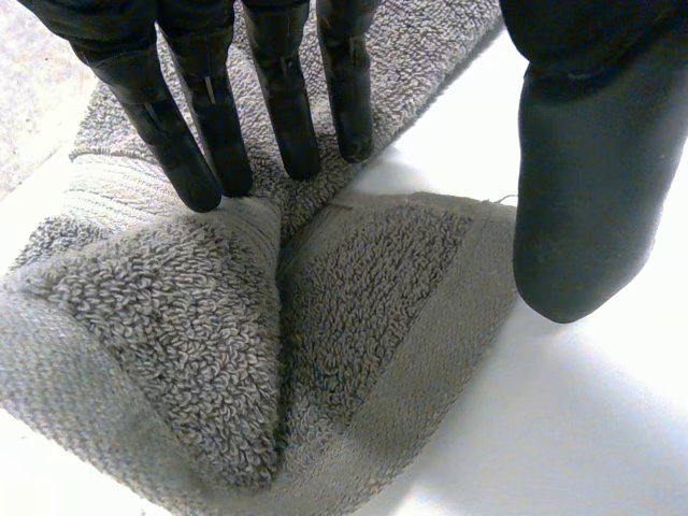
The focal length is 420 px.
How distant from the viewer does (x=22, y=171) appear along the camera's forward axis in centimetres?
58.3

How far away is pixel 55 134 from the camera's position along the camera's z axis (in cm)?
59.4

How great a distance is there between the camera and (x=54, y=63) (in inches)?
22.45

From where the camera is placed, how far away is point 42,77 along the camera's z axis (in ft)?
1.861
